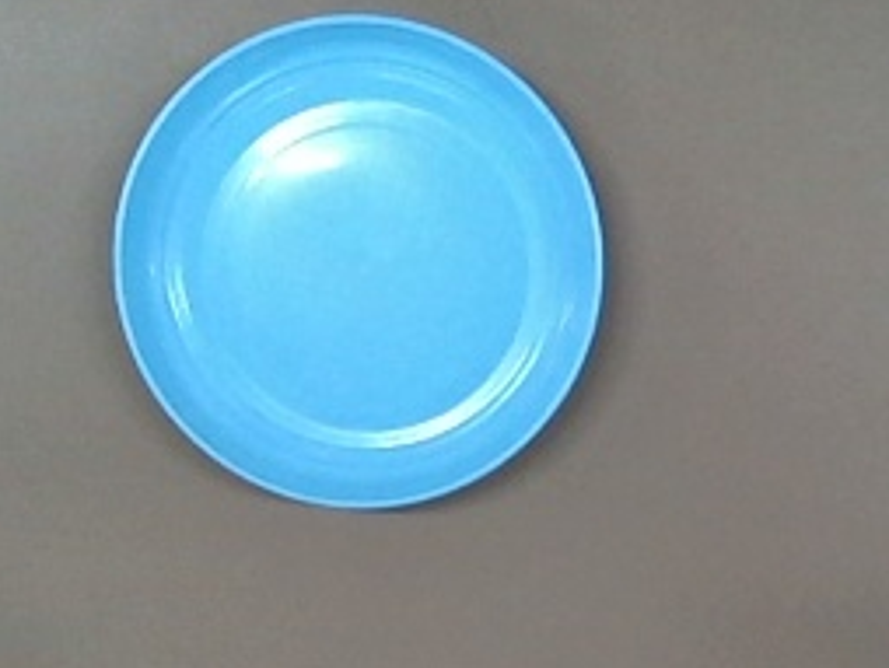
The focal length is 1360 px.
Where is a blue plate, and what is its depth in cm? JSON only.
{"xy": [355, 250], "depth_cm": 56.2}
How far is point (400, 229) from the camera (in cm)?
56.1
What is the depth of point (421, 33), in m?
0.538
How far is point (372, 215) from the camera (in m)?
0.560
